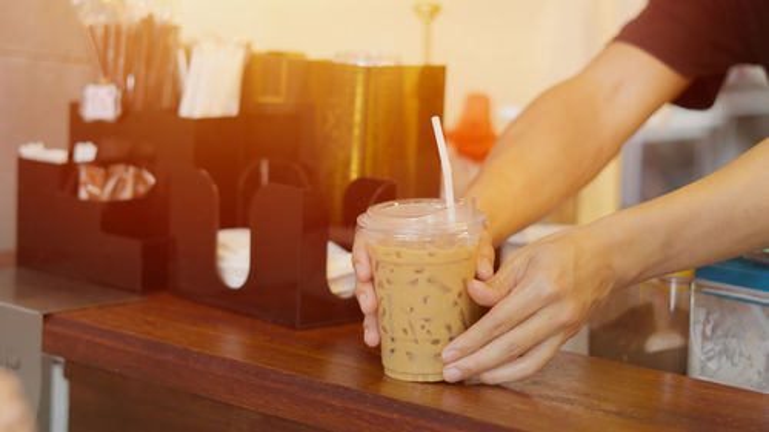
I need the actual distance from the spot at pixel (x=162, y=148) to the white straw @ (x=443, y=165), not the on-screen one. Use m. 0.440
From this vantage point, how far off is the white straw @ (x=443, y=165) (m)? 1.069
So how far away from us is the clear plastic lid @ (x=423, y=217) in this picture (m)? 1.073
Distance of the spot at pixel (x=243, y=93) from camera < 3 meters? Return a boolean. True
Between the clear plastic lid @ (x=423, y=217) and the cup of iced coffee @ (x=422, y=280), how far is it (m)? 0.047
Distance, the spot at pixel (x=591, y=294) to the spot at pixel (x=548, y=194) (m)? 0.312
